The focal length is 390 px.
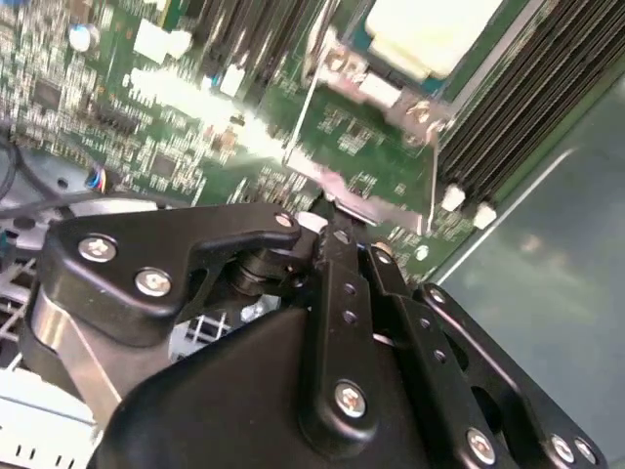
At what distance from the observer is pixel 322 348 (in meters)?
0.070

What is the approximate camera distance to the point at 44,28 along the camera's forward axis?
0.161 meters

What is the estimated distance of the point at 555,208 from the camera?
17.6 cm

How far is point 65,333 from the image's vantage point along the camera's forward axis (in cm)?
6.7

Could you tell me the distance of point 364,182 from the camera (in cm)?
20.0

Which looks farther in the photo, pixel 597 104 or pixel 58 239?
pixel 597 104

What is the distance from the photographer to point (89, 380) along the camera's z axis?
0.209 feet

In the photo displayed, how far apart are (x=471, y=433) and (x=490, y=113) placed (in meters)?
0.154

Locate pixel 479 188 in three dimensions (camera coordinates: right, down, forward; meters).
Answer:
(0.086, -0.023, 0.196)

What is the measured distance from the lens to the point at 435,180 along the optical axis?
193 millimetres

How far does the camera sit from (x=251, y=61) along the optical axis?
0.538 feet

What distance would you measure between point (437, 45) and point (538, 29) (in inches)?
1.73

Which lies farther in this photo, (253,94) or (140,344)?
(253,94)

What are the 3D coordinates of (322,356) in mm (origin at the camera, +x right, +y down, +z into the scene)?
(2, 22, 68)

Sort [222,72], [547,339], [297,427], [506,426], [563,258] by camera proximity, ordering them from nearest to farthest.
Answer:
[297,427] → [506,426] → [222,72] → [563,258] → [547,339]

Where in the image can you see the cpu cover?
(371,200)

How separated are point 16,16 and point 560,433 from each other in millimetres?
234
